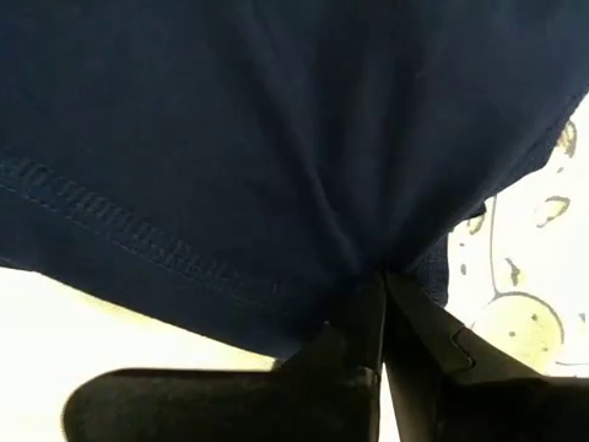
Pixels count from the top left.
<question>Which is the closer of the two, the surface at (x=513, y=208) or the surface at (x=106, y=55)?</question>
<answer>the surface at (x=106, y=55)</answer>
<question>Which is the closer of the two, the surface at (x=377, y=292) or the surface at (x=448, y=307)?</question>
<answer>the surface at (x=377, y=292)</answer>
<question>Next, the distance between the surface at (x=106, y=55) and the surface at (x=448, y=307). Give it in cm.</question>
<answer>about 12.1 cm</answer>
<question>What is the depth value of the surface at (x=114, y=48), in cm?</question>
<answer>about 9.9 cm</answer>
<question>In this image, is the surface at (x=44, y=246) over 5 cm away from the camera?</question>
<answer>yes</answer>
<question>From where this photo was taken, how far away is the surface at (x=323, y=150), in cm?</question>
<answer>about 11.1 cm</answer>
